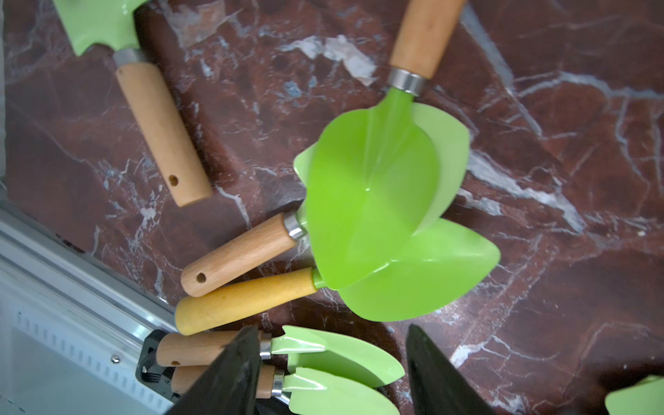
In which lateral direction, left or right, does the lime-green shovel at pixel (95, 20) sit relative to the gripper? Left
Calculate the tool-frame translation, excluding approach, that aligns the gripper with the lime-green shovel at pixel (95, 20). Left 5.3 inches, then up 4.6 inches
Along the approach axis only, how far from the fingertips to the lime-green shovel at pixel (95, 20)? 4.0 inches
